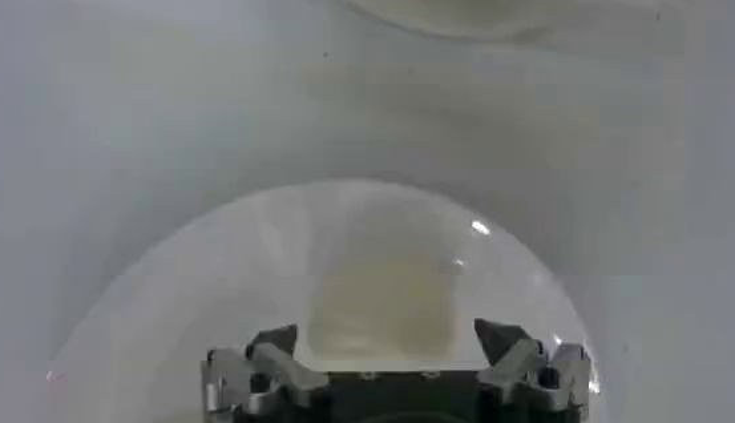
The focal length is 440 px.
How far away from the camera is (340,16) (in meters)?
0.255

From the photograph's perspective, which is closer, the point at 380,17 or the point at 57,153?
the point at 57,153

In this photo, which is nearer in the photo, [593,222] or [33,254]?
[33,254]

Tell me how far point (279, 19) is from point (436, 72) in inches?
3.77

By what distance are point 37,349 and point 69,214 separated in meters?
0.070

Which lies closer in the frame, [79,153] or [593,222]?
[79,153]

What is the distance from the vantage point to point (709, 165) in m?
0.296

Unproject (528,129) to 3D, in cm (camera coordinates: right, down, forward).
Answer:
(10.1, -5.1, 27.3)

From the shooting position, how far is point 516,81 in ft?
0.895

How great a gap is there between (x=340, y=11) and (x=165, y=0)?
9.6cm

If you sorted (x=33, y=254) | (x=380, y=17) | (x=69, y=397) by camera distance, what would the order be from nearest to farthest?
1. (x=69, y=397)
2. (x=33, y=254)
3. (x=380, y=17)

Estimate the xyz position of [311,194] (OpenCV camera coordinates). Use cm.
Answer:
(-2.8, -0.8, 21.8)

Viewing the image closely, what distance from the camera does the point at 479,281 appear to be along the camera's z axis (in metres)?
0.240

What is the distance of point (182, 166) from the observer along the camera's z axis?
9.22 inches

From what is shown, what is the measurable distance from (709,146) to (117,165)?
1.228 feet

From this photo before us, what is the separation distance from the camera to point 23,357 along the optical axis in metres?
0.214

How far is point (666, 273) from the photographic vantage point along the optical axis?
0.938ft

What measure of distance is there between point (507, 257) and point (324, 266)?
99 mm

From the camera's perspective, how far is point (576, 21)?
283mm

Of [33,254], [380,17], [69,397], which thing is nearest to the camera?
[69,397]

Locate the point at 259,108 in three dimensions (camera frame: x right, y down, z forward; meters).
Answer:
(-0.060, -0.057, 0.244)

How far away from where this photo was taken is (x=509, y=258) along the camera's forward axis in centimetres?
23.5

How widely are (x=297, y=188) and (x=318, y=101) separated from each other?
0.203ft
